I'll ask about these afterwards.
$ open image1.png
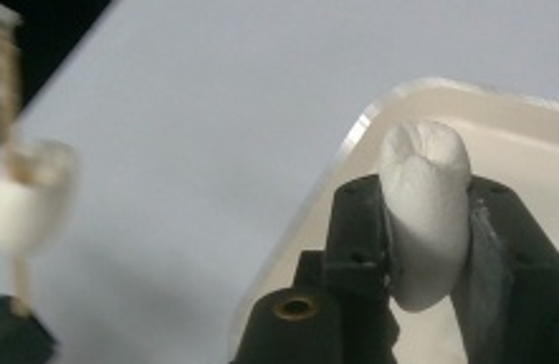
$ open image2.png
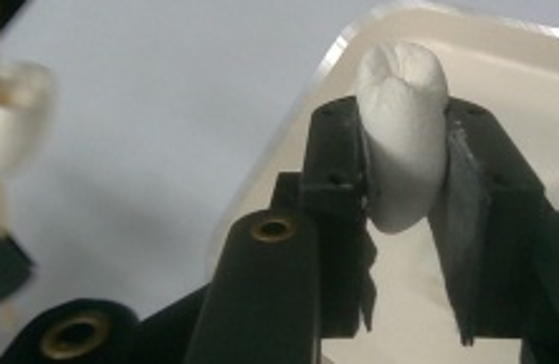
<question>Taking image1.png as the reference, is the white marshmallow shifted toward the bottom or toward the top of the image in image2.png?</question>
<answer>Toward the top.</answer>
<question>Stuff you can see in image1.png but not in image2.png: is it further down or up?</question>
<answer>Up.</answer>
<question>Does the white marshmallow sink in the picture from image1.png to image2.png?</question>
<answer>No.</answer>
